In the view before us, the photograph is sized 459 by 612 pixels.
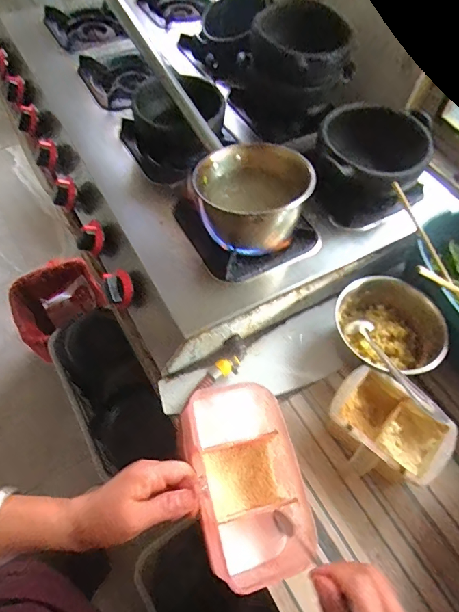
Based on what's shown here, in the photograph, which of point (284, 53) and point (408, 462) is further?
point (284, 53)

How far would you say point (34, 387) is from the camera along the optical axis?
4.178ft

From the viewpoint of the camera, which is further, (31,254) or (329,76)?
(31,254)

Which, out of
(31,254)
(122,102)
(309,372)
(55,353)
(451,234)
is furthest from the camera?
(31,254)

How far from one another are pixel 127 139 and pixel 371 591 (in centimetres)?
73.1

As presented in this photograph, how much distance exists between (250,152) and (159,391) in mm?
381

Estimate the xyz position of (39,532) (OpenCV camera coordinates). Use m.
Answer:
(-0.160, 0.191, 0.314)

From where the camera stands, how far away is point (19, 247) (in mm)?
1827

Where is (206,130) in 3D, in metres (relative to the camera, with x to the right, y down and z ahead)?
(-0.035, -0.262, 0.602)

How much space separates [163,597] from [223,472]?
1.908 feet

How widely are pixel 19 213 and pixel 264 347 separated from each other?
5.452 ft

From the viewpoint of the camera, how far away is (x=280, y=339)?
638 mm

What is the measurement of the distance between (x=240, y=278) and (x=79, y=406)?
58.6 cm

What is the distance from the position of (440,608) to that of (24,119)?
997 mm

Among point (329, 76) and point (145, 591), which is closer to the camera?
point (329, 76)

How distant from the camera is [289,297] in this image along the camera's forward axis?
58.6 centimetres

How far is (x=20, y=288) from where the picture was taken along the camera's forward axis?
1211mm

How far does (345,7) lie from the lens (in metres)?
0.788

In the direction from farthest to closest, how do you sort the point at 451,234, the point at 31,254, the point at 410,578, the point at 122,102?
the point at 31,254 → the point at 122,102 → the point at 451,234 → the point at 410,578

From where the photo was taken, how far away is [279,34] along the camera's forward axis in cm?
64.3

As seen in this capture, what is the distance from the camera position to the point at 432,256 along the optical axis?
61.9cm

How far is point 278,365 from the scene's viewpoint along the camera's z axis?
2.028 ft

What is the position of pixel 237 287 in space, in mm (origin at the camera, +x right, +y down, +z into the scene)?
(11, -25, 554)
